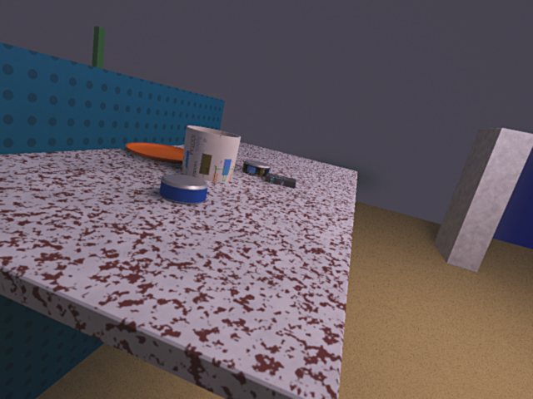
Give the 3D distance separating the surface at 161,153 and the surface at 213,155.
278mm
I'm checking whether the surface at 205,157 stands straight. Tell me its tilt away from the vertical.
2 deg
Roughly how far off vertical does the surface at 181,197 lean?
0 deg
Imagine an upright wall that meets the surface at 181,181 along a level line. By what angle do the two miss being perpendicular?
2 deg
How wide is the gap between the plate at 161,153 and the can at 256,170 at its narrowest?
110mm
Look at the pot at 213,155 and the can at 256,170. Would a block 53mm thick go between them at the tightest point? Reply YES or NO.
YES
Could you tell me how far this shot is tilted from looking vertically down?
75 deg
